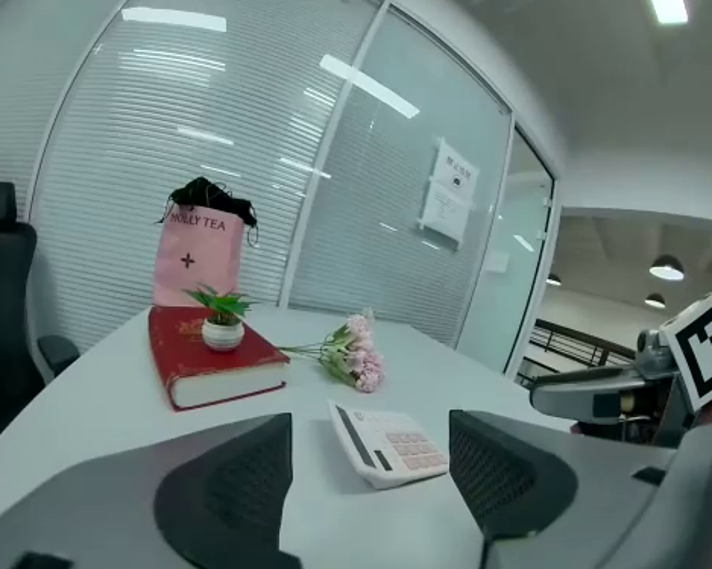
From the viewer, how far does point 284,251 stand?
0.868m

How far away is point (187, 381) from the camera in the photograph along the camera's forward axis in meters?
0.231

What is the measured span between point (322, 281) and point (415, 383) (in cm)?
60.6

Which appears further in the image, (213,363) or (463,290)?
(463,290)

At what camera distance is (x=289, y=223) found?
0.860 meters

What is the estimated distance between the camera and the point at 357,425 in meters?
0.255

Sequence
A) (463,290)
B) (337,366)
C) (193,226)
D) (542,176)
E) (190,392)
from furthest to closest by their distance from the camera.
(542,176), (463,290), (193,226), (337,366), (190,392)

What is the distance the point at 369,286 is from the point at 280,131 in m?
0.745

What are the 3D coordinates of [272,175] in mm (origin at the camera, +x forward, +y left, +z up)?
(801, 310, 408)

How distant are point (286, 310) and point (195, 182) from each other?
20.46 inches

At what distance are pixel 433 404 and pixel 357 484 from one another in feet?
0.853

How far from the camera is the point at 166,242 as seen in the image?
1.666 ft

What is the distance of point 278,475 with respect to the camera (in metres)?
0.065

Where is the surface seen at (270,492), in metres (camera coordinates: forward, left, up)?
(0.059, 0.031, -0.071)

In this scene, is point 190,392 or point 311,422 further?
point 311,422

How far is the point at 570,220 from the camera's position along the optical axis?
304.8 centimetres

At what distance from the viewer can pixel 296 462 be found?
8.22 inches

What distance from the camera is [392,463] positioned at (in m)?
0.204

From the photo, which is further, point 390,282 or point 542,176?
point 542,176

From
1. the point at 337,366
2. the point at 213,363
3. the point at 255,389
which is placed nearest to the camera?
the point at 213,363

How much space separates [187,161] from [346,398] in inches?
35.51

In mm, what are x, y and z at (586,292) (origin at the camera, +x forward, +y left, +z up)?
(3833, -5262, -54)

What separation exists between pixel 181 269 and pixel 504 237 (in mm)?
1974
